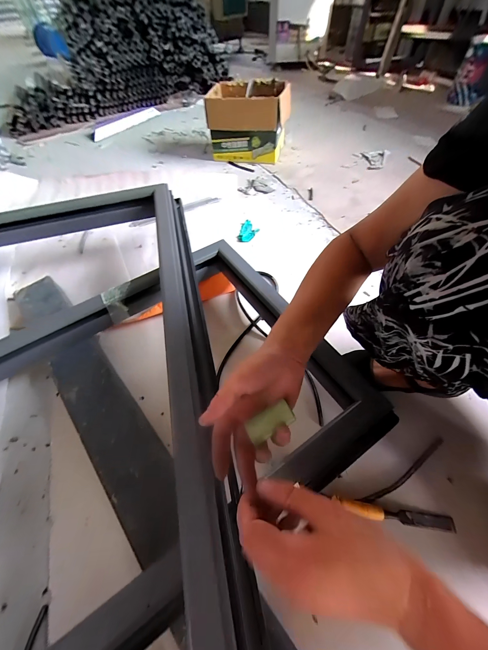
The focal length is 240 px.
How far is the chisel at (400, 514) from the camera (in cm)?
39.3
